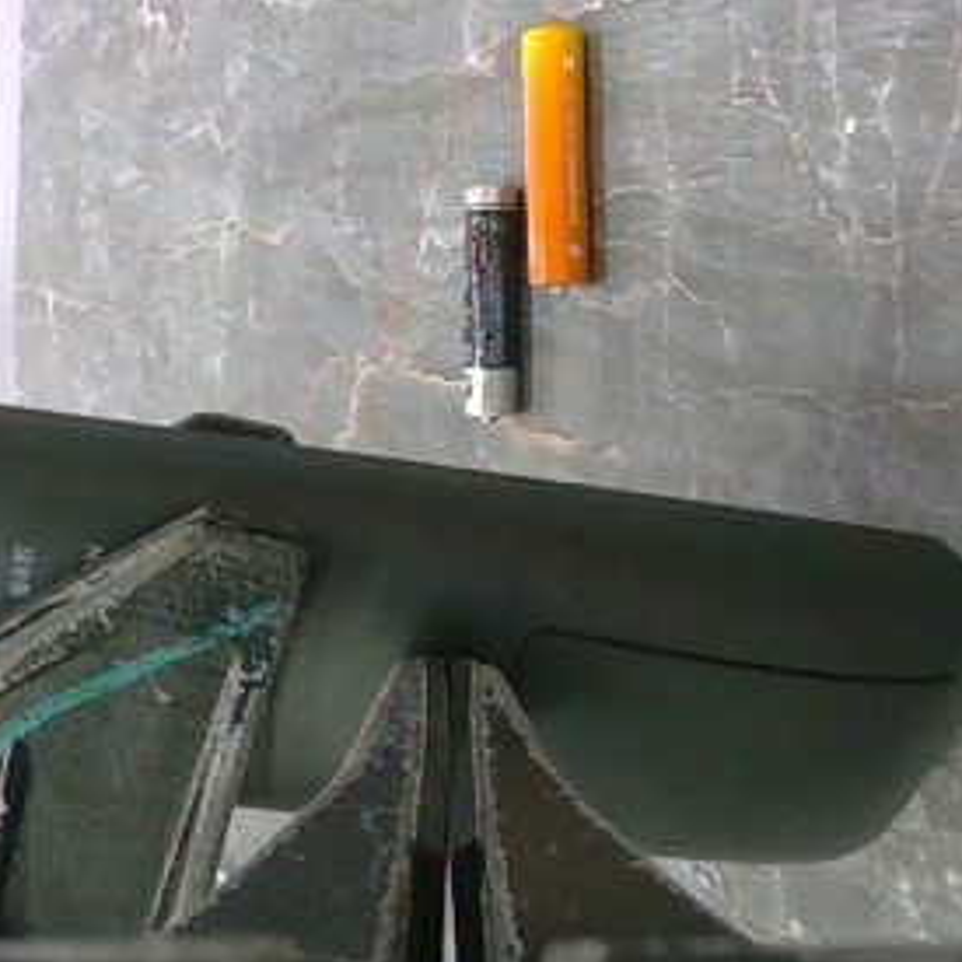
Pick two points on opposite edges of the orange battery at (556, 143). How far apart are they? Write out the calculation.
Real span ≈ 4.3 cm
Edge pixels: (552, 25), (561, 288)
Span in the image = √((561 − 552)² + (288 − 25)²) = 263 px
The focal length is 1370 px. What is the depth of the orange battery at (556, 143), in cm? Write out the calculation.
Depth = focal length × real span / span in the image = 1370 × 4.3 / 263 = 22.4 cm
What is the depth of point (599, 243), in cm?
23.3
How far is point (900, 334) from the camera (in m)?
0.182
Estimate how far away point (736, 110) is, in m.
0.203
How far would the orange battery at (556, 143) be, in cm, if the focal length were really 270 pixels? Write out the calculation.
Depth = focal length × real span / span in the image = 270 × 4.3 / 263 = 4.4 cm
